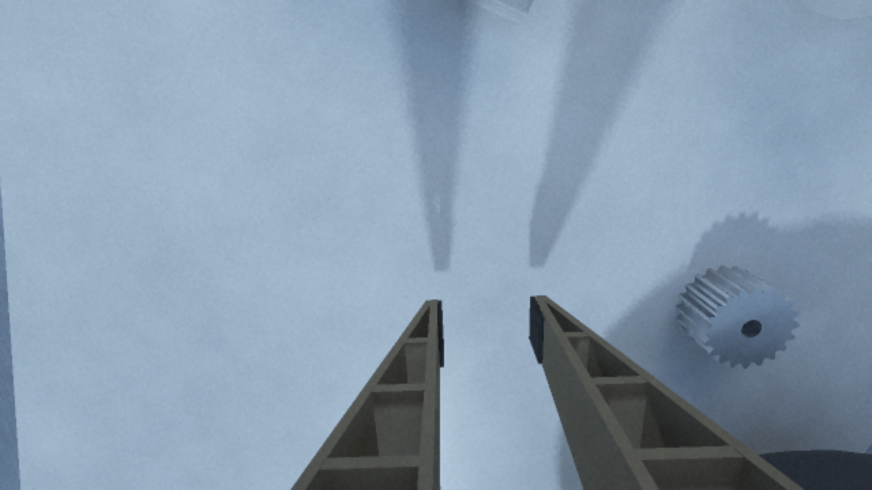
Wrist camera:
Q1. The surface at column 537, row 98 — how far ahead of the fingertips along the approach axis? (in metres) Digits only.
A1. 0.02

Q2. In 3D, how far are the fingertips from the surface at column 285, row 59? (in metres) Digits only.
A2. 0.10

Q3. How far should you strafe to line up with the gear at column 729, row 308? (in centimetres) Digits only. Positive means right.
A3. +8

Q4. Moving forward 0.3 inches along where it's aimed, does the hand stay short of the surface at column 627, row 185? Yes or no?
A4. Yes

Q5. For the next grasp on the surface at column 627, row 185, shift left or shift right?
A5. right

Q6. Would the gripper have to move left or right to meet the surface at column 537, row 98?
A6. right

